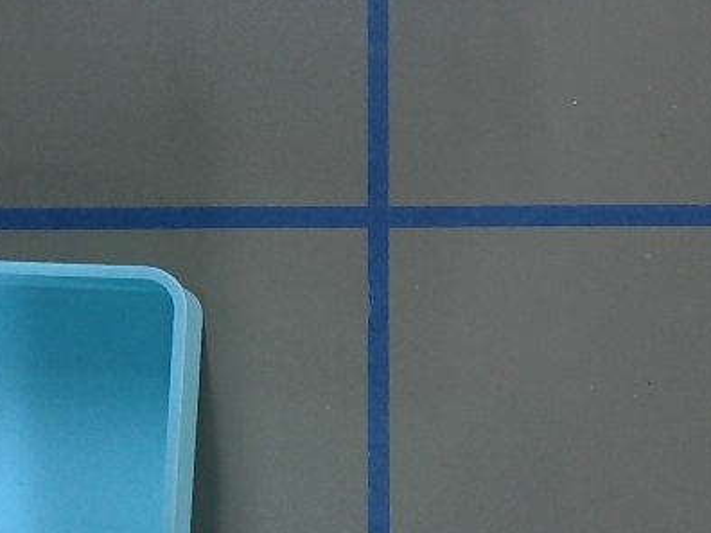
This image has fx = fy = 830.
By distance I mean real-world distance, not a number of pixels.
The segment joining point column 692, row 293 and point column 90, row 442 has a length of twenty-nine centimetres.
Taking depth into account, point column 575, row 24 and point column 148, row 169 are twenty-one centimetres apart.
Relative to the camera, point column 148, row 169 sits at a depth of thirty-nine centimetres.
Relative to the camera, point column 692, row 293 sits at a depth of forty centimetres.
